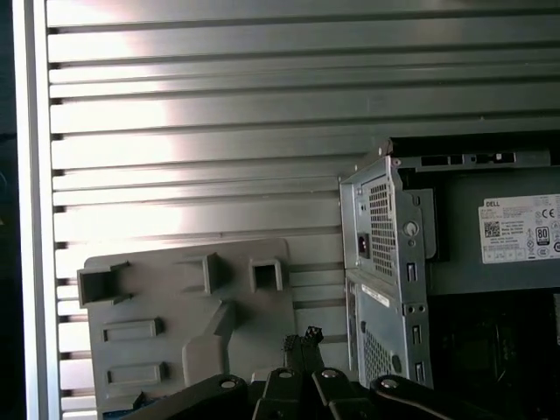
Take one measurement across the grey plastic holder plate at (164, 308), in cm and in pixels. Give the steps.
True size ≈ 21.7 cm
Opposite edges: (90, 336), (292, 309)
Size in pixels = √((292 - 90)² + (336 - 309)²) = 204 px
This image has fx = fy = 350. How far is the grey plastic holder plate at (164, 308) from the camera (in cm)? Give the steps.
Distance = focal length · true size / size in pixels = 350 · 21.7 / 204 = 37.2 cm
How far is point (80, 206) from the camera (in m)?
0.380
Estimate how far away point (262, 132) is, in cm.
38.5
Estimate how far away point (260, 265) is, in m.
0.336
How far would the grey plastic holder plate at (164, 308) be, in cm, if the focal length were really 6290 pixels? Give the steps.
Distance = focal length · true size / size in pixels = 6290 · 21.7 / 204 = 669.1 cm
